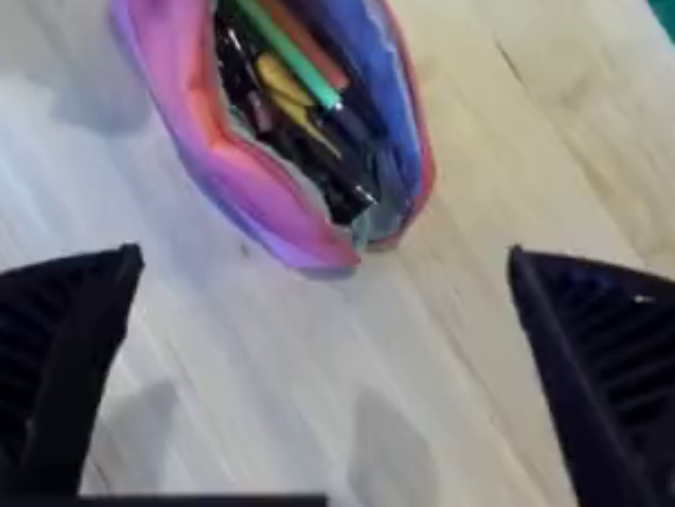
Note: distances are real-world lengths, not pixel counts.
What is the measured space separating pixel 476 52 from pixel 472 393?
0.701 feet

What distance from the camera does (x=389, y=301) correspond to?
18.99 inches

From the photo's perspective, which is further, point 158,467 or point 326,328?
point 326,328

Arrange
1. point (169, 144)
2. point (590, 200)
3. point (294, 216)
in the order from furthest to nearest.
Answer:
point (590, 200), point (169, 144), point (294, 216)

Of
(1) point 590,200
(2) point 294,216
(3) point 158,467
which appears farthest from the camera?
(1) point 590,200

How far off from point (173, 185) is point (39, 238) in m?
0.079

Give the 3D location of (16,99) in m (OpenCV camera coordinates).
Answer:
(-0.181, -0.087, 0.455)

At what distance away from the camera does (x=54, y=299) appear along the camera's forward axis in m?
0.159

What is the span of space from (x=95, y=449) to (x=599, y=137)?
1.174 feet

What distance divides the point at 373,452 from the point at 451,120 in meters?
0.205

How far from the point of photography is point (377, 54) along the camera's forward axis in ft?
1.343

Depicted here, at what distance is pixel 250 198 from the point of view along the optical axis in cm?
41.4

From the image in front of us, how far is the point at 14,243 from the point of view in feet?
1.452

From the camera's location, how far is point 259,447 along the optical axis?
45.4cm

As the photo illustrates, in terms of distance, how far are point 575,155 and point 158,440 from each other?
1.005 ft

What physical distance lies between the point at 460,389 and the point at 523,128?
168mm

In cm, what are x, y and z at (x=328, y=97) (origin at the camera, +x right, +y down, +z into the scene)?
(-0.5, -8.5, 43.9)

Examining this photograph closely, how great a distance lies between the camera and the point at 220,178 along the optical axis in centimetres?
41.4

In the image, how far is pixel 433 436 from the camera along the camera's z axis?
0.475 meters

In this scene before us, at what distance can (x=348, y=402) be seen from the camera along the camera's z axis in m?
0.468

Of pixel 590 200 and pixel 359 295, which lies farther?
pixel 590 200

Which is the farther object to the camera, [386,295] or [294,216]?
[386,295]

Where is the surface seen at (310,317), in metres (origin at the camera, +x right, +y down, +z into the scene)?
(-0.016, 0.036, 0.471)
